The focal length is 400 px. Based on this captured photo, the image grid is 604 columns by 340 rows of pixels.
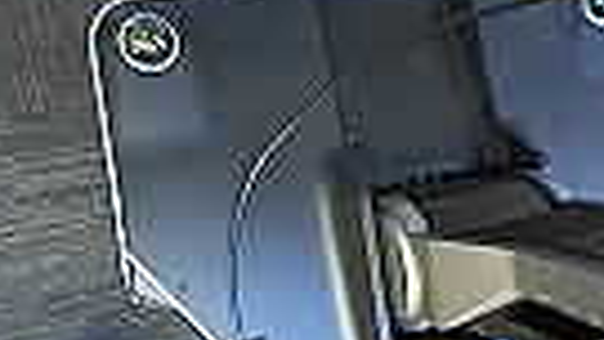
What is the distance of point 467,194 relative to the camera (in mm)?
359

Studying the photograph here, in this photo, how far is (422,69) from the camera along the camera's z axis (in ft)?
1.600

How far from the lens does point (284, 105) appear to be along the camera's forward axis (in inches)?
16.21

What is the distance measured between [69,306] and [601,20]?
2.772 feet

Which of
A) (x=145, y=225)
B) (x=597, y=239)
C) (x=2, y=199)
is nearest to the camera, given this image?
(x=597, y=239)

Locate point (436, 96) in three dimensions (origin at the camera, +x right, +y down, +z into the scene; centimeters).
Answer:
(16.2, -8.8, 48.3)

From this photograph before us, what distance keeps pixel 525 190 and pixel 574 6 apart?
297mm

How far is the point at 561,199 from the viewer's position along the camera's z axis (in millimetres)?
356

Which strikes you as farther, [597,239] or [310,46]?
[310,46]

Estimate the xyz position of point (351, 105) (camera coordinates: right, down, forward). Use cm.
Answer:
(5.6, -7.4, 46.0)

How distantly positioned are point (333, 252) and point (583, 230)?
20.8cm

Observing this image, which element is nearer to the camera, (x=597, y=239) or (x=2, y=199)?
(x=597, y=239)

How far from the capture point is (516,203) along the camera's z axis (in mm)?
353

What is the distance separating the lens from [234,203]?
1.270 feet

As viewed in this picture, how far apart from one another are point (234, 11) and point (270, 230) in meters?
0.223

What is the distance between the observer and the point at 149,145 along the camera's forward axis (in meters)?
0.379

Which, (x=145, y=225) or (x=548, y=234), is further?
(x=145, y=225)

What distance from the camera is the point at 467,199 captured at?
0.354 metres

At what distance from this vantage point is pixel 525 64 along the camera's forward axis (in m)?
0.481

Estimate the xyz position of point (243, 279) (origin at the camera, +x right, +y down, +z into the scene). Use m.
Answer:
(-0.055, 0.105, 0.380)

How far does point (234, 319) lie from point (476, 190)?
0.839ft

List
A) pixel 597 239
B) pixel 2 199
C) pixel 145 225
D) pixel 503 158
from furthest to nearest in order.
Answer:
1. pixel 2 199
2. pixel 503 158
3. pixel 145 225
4. pixel 597 239
